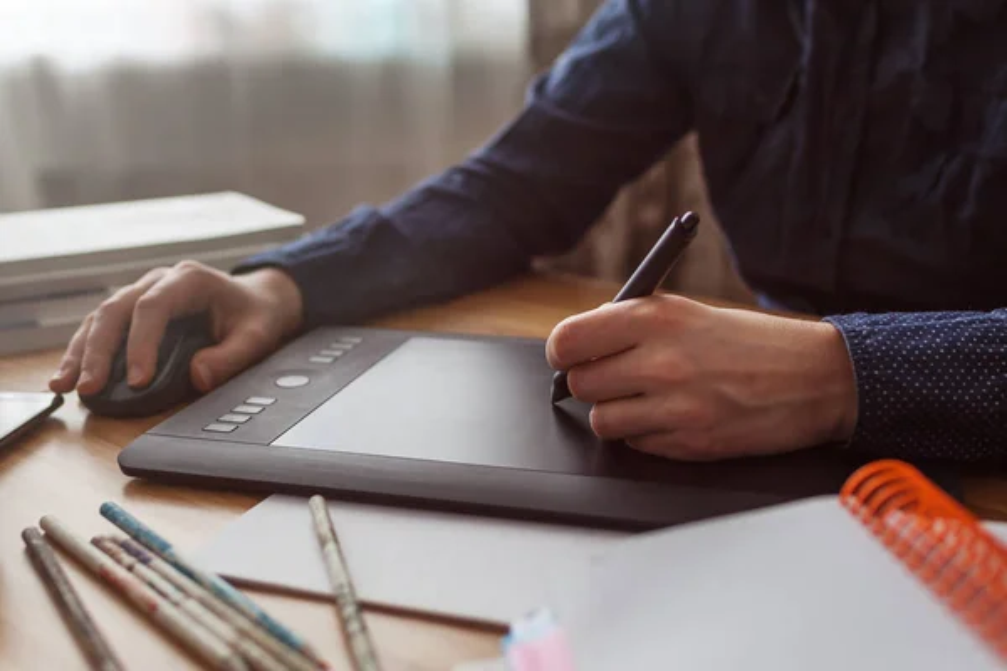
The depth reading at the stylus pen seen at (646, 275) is 57.6cm.
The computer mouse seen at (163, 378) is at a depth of 65.0cm.
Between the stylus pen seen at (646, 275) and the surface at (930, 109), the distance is 26.1cm.
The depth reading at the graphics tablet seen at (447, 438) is 57.0cm.
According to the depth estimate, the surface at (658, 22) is 85.9cm from the camera.
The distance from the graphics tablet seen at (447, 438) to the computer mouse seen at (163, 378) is 15.6cm.
